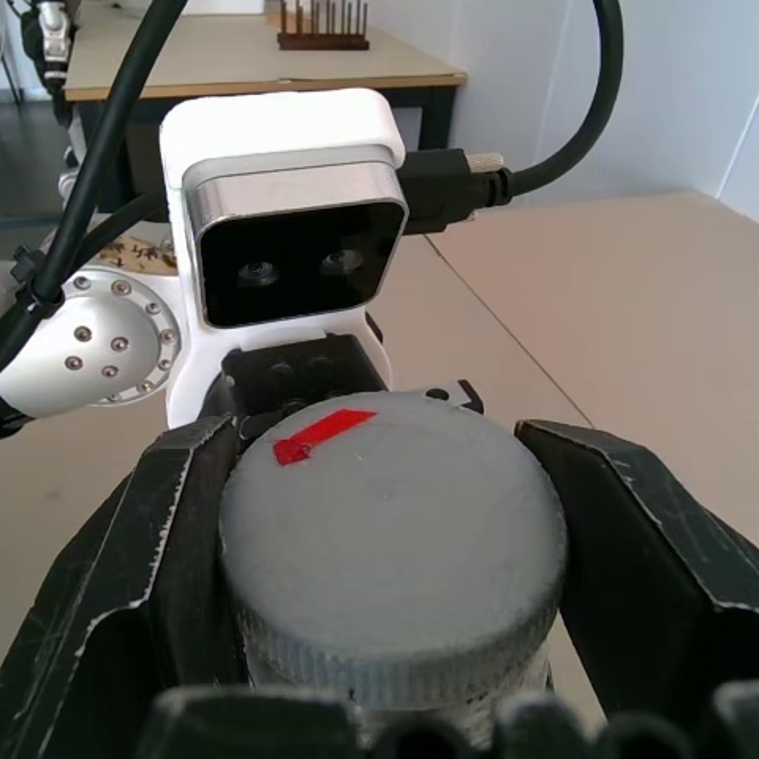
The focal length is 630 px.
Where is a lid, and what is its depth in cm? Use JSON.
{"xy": [394, 544], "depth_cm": 7.7}
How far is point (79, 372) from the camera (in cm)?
21.1
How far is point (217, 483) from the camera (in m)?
0.087
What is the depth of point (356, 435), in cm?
9.3
